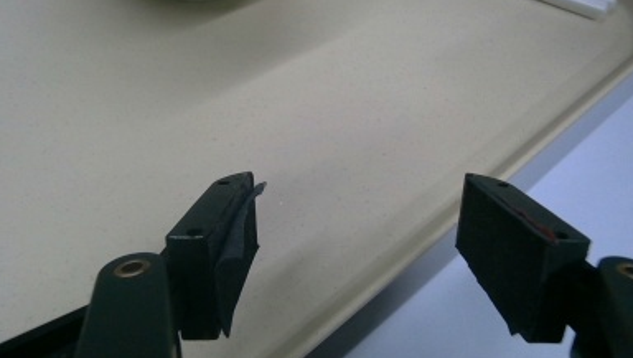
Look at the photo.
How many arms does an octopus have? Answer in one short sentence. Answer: An octopus has eight arms.
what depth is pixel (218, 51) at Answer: 21.2 cm
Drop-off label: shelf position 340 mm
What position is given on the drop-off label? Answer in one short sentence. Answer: The label gives a shelf position of 340 mm.
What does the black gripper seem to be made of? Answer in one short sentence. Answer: It seems to be made of black plastic, with metal fasteners.
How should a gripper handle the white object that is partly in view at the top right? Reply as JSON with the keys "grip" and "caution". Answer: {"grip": "close gently on its sides", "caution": "bring it fully into view before grasping"}
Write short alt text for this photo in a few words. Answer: Open black gripper above a beige counter edge
